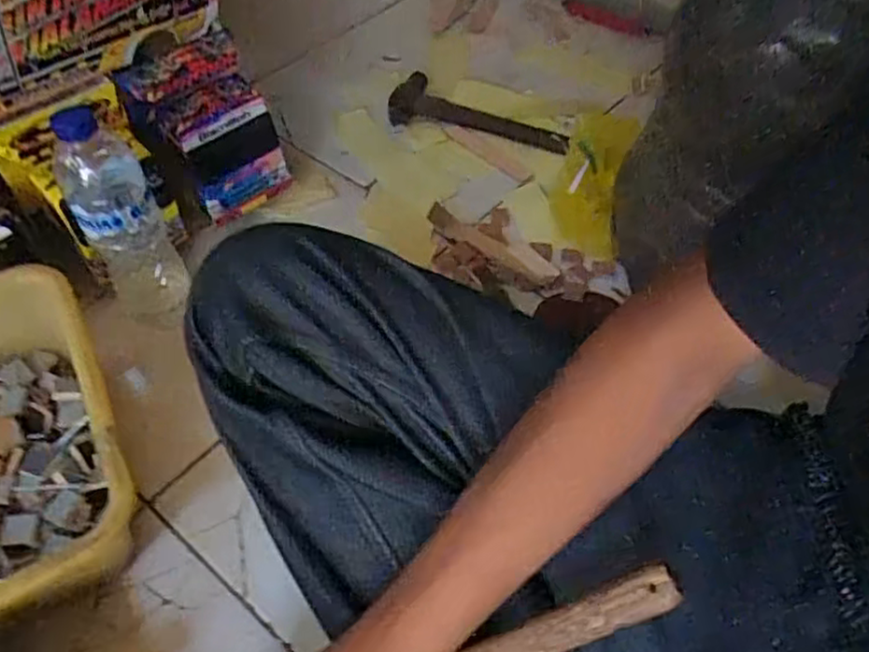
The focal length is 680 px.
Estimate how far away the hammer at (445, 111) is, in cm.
88.0
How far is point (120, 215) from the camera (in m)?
0.574
